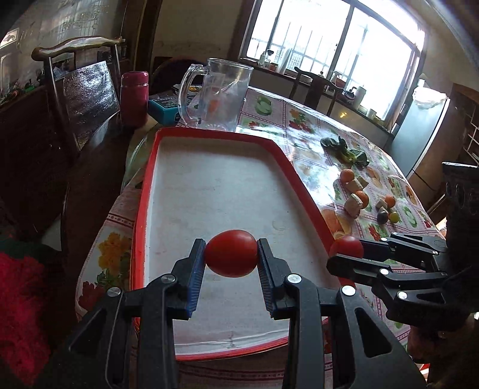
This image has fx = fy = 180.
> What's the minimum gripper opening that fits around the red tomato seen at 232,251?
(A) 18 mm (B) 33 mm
(B) 33 mm
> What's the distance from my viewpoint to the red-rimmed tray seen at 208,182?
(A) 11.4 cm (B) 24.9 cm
(B) 24.9 cm
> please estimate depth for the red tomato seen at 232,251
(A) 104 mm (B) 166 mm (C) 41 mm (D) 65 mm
(A) 104 mm
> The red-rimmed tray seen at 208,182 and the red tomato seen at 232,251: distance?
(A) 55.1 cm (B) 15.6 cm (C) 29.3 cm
(B) 15.6 cm
